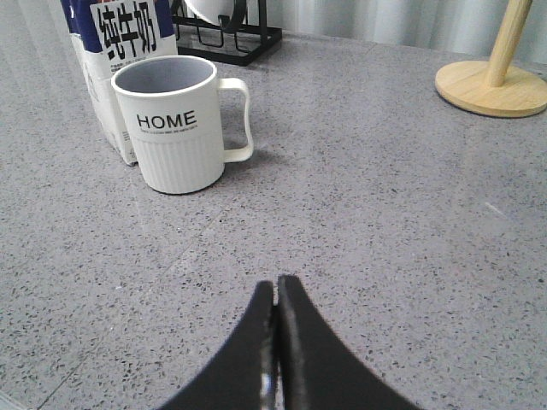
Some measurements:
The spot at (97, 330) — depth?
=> The depth is 0.263 m.
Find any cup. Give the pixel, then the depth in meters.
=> (172, 124), 0.317 m
